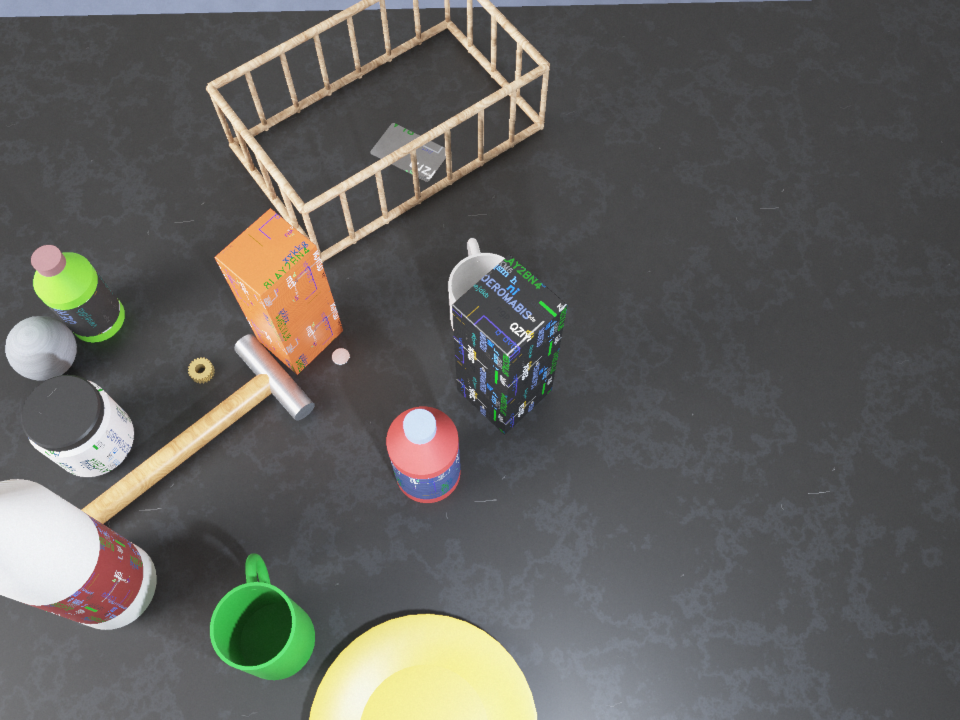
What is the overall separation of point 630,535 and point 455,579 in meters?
0.187

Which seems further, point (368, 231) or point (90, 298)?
point (368, 231)

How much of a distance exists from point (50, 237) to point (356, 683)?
0.640 meters

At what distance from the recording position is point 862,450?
100.8 cm

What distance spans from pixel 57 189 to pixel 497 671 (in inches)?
30.49

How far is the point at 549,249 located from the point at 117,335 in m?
0.507

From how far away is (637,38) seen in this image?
48.59 inches

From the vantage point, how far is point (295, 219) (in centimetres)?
108.9

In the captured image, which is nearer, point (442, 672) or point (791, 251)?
point (442, 672)

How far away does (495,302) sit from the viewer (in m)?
0.844

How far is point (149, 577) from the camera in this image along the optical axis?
3.064 feet

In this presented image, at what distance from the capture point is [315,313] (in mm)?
982

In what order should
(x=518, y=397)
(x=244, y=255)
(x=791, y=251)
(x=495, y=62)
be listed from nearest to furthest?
(x=244, y=255) → (x=518, y=397) → (x=791, y=251) → (x=495, y=62)

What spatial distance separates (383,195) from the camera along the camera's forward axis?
106.8cm

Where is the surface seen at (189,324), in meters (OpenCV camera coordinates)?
(-0.332, -0.041, 1.069)

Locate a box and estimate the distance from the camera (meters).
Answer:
(507, 342), 0.828 meters

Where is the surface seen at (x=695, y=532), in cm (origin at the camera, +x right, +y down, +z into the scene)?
(22.4, 17.9, 97.3)

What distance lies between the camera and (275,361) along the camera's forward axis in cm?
102.9
